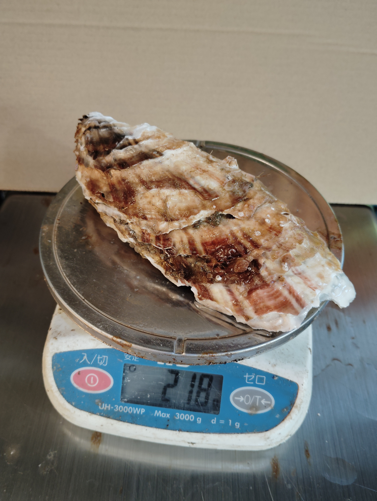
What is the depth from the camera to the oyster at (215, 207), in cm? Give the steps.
Edges: (82, 116), (311, 309)
Physical size parallel to the image plane: about 15.8 cm
Apparent size = sqrt((311 - 82)^2 + (309 - 116)^2) = 299 px
Focal length: about 420 px
Depth = focal length * physical size / apparent size = 420 * 15.8 / 299 = 22.2 cm
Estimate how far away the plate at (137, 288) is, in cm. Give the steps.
Edges: (39, 252), (342, 252)
Physical size parallel to the image plane: about 17.5 cm
Apparent size = 342 - 39 = 303 px
Depth = focal length * physical size / apparent size = 420 * 17.5 / 303 = 24.3 cm
